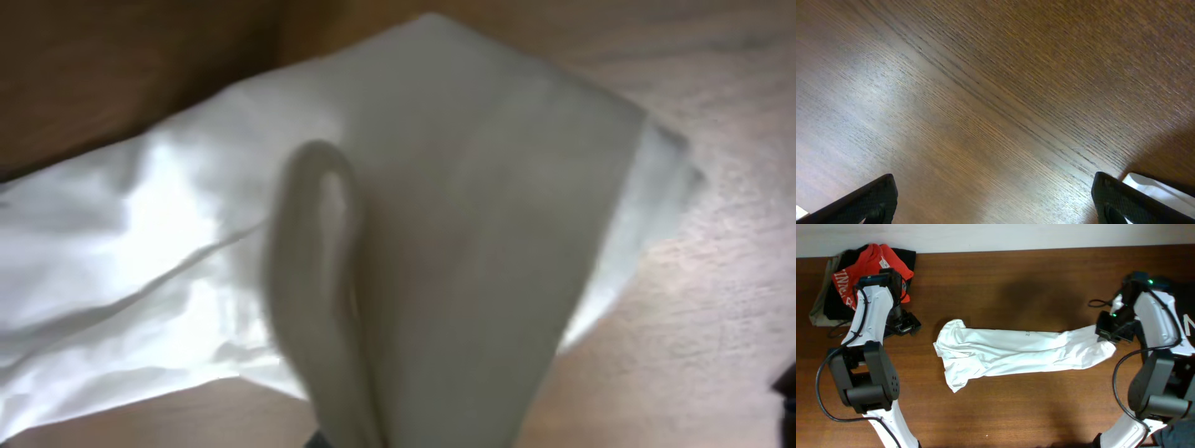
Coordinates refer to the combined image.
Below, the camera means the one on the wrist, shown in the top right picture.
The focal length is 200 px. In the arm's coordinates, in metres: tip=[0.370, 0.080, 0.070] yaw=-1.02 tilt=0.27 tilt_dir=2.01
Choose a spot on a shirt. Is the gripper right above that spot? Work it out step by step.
Shirt: pixel (1163, 186)
Where the gripper would land: (1020, 116)
Gap right in the image: about 0.114 m
Gap up in the image: about -0.044 m
Image right, in the arm's axes = (cos(yaw), sin(yaw)) = (cos(-1.02), sin(-1.02)) = (0.523, -0.852)
Image up, in the arm's axes = (-sin(yaw), cos(yaw)) = (0.852, 0.523)
Move = gap right * image right + gap up * image up = 0.114 * (0.523, -0.852) + (-0.044) * (0.852, 0.523) = (0.022, -0.120) m
New position = tip + move = (0.370, 0.080) + (0.022, -0.120) = (0.392, -0.040) m
Length of the move = sqrt(0.022^2 + (-0.120)^2) = 0.122 m
Lined up (within 0.02 m)? 0.122 >= 0.02, so no
